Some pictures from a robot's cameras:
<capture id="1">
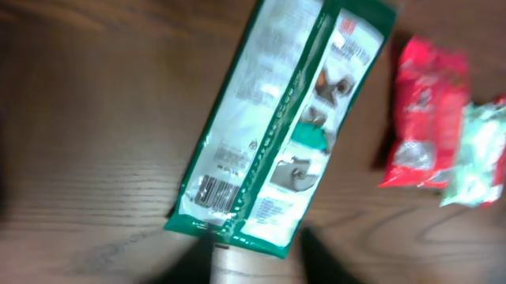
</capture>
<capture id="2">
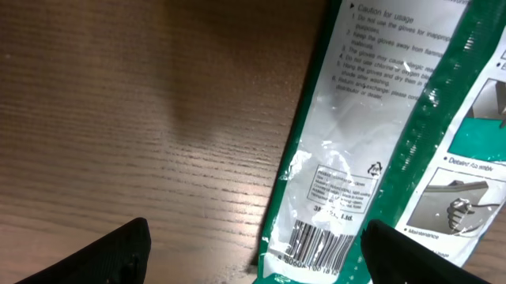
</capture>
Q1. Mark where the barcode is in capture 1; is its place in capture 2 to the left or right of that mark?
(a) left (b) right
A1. b

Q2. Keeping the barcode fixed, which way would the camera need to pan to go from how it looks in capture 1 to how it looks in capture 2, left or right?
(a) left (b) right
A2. a

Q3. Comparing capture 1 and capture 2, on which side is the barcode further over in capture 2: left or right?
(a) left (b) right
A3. b

